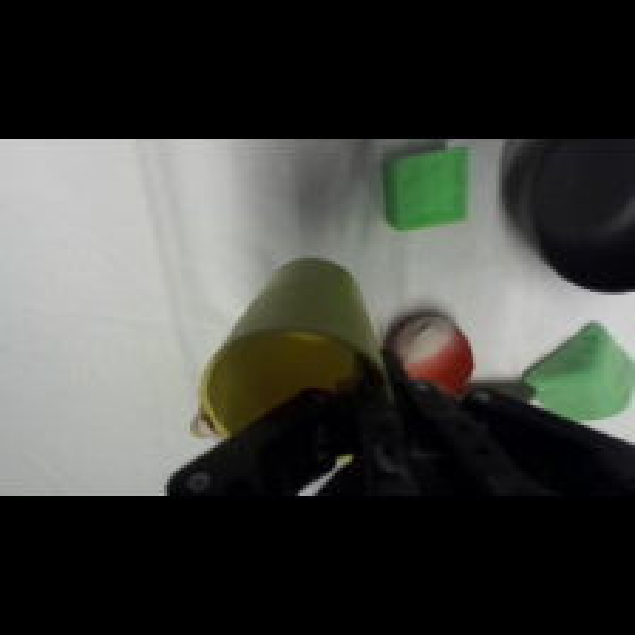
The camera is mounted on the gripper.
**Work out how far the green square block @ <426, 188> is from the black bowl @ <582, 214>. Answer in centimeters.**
16.9 cm.

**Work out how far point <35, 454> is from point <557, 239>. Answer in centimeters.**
63.8 cm.

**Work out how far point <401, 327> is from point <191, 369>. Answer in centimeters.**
23.6 cm.

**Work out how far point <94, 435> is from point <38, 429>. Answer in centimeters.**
6.7 cm.

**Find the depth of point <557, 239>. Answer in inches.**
12.7 in.

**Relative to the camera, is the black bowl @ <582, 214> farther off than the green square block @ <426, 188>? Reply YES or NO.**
YES.

